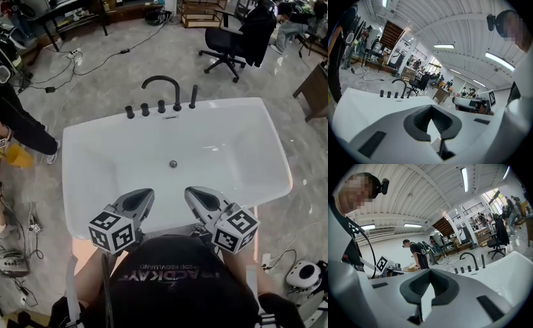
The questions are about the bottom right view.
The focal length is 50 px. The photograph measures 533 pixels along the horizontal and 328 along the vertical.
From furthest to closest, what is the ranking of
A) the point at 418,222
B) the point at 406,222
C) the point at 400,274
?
the point at 418,222, the point at 406,222, the point at 400,274

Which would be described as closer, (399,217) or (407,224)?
(399,217)

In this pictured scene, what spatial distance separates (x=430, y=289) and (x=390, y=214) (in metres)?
2.381

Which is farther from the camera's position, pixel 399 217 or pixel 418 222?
pixel 418 222

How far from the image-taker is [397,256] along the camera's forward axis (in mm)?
2501

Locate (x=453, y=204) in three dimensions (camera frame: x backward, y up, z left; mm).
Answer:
(-2169, 2438, -1378)

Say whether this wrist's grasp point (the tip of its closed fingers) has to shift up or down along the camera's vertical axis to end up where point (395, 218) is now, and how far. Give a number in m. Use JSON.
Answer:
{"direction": "up", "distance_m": 1.080}

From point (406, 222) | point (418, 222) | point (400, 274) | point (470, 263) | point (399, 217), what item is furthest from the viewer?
point (418, 222)

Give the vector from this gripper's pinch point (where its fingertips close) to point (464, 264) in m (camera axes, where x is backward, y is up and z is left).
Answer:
(-1.307, -0.611, -1.184)

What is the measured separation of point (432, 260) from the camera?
9.155ft

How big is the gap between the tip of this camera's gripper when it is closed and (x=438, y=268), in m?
2.236

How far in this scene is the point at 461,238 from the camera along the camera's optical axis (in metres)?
2.888

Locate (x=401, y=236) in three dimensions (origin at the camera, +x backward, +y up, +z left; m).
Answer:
(-2.587, 0.573, 1.719)

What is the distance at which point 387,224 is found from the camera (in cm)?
163.4

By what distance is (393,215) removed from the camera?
1385 millimetres

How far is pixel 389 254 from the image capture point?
7.210 ft

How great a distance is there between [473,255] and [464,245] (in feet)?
8.303

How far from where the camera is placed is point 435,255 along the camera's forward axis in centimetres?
359.6

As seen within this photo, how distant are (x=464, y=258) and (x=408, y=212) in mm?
3041

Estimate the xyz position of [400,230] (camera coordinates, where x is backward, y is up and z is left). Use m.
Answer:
(-2.606, 0.945, 1.854)

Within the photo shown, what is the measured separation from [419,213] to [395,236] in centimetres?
179.4

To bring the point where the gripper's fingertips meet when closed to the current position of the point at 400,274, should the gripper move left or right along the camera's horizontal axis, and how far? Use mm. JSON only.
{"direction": "left", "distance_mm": 101}

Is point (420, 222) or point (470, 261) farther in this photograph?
point (420, 222)

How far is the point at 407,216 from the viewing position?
1.871 meters

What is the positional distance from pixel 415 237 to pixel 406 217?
2.045 m

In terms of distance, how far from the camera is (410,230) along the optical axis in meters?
3.253

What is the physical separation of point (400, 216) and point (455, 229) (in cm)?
317.6
